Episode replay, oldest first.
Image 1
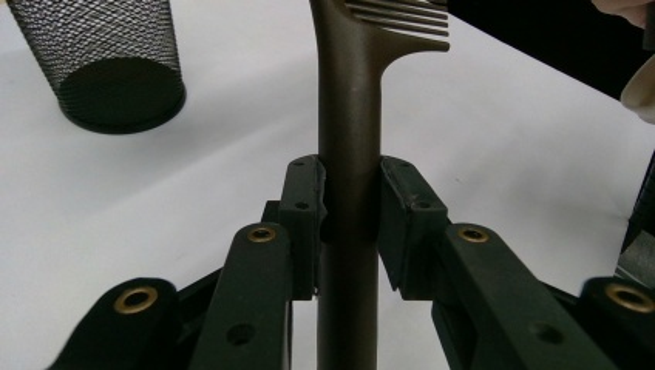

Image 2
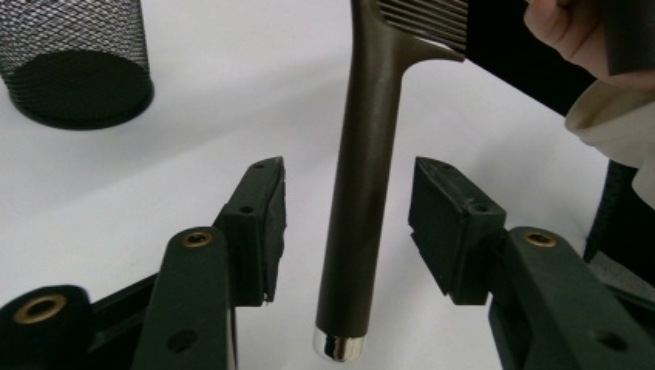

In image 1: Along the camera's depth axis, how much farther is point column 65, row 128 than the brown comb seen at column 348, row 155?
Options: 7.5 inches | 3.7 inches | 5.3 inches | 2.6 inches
5.3 inches
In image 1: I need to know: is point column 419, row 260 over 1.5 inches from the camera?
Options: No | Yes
Yes
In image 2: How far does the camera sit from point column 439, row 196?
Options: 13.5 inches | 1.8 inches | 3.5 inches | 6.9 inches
3.5 inches
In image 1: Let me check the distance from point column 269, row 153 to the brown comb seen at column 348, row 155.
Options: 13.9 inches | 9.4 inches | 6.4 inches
6.4 inches
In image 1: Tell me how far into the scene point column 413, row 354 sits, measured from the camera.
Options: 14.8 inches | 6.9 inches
6.9 inches
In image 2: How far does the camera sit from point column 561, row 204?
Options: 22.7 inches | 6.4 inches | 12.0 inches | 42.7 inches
12.0 inches
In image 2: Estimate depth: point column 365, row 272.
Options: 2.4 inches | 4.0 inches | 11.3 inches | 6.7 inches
4.0 inches
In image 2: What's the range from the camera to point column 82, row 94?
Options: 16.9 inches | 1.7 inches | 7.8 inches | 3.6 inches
7.8 inches
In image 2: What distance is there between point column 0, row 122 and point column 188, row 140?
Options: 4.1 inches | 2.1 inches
4.1 inches
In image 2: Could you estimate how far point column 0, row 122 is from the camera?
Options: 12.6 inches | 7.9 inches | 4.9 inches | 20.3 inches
7.9 inches
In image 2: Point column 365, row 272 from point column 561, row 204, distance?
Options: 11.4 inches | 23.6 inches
11.4 inches
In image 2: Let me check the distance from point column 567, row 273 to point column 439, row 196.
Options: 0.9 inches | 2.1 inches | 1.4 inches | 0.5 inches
1.4 inches
